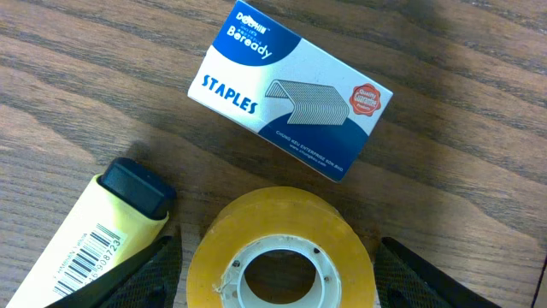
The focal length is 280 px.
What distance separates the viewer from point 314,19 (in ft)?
0.297

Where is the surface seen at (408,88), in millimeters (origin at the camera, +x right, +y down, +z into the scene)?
(45, -22, 93)

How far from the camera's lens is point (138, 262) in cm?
7.4

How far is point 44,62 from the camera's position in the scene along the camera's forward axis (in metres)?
0.090

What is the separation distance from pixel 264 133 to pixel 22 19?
8.7 centimetres

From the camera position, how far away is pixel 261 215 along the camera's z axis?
78mm

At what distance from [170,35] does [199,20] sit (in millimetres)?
11

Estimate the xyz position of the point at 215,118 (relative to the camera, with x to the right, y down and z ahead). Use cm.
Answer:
(-2.0, -1.2, 9.3)

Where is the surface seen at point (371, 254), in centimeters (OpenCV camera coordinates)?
(3.4, 3.6, 9.9)

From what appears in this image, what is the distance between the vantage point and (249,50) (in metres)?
0.076

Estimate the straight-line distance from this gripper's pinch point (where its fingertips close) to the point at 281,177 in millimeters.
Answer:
26

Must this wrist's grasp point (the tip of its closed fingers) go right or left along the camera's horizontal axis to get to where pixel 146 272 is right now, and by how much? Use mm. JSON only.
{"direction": "left", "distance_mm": 34}

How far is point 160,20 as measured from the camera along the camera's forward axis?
0.090 metres

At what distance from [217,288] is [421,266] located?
0.056m

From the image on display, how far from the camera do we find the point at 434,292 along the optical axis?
0.204 feet

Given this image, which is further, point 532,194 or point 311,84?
point 532,194

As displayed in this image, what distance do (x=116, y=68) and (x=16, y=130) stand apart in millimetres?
40

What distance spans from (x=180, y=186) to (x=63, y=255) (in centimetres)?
3.8

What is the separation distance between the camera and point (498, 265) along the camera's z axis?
100mm

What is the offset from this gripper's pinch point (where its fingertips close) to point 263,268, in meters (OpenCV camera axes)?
(-0.003, 0.007, 0.003)

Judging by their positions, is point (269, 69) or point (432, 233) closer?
point (269, 69)

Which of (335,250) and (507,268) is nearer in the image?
(335,250)

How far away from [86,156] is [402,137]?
0.354 ft

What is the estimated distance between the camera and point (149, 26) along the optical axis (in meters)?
0.090
